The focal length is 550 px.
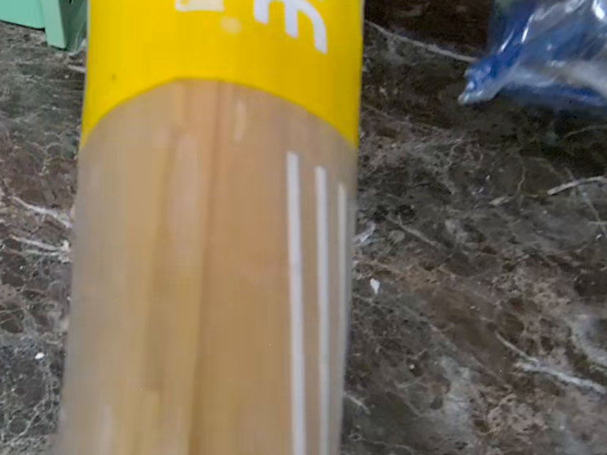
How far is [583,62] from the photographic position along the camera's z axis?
0.221m

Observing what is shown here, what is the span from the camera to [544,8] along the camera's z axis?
0.709 feet

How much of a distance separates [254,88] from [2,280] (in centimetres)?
24.1

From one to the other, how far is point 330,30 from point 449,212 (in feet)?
0.878

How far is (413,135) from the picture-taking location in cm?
39.6

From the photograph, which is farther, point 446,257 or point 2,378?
point 446,257

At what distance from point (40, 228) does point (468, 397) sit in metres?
0.252

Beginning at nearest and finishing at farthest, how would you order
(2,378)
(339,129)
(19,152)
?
(339,129), (2,378), (19,152)

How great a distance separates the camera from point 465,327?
332 millimetres

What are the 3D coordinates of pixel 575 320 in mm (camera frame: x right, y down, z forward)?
(148, 52, 352)

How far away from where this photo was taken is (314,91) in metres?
0.106

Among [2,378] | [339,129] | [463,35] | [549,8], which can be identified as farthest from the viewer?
[463,35]

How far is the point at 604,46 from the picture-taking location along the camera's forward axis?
8.49 inches

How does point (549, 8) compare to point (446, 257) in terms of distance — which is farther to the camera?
point (446, 257)

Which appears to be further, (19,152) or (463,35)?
(463,35)

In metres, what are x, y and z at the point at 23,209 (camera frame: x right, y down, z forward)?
(-0.165, -0.011, 0.299)

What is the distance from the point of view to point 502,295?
0.349m

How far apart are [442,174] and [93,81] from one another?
1.003 feet

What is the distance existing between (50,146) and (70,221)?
0.181 ft

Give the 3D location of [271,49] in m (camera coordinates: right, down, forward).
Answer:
(-0.007, -0.029, 0.104)

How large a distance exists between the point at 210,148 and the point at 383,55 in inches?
14.17

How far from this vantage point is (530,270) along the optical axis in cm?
36.3

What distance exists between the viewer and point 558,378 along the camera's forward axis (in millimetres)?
330
